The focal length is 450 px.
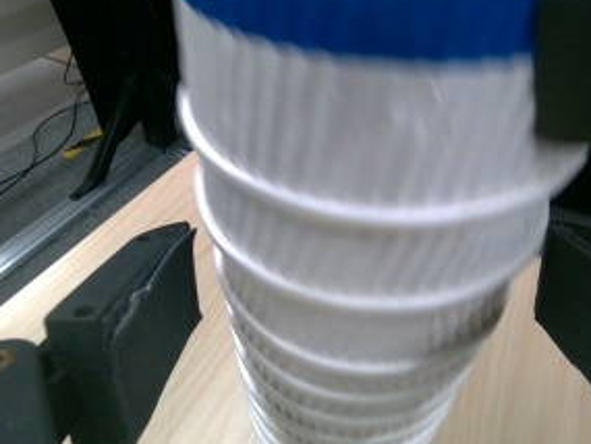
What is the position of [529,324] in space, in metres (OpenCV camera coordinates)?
(0.212, 0.093, 0.393)

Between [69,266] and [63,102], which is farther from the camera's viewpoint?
[63,102]

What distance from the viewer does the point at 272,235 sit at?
0.080 meters

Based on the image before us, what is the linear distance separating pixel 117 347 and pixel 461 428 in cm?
32.3

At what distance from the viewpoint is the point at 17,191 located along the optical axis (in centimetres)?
146.9

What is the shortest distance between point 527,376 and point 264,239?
36.1 cm

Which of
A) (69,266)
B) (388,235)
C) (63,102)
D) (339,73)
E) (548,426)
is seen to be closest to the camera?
(339,73)

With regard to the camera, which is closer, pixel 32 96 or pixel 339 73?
pixel 339 73

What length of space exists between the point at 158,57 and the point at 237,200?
4.930 ft

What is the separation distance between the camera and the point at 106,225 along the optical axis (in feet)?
1.547

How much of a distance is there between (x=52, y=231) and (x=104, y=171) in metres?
0.255

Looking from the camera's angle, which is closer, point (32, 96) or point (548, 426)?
point (548, 426)

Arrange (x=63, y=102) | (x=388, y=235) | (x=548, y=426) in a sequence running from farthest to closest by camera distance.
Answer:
1. (x=63, y=102)
2. (x=548, y=426)
3. (x=388, y=235)

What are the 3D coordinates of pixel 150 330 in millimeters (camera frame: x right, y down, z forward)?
(-29, 22, 92)

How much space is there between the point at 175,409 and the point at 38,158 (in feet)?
4.981

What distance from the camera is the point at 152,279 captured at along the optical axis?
0.090m

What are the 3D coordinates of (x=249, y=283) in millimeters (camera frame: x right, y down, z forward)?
(-9, 13, 93)

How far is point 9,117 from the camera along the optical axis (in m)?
1.757

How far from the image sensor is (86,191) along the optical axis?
1461 mm

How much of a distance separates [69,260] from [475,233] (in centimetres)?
44.3

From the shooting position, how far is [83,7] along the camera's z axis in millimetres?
1286

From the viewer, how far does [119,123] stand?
1471 mm

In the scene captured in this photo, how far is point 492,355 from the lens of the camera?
37.2 centimetres
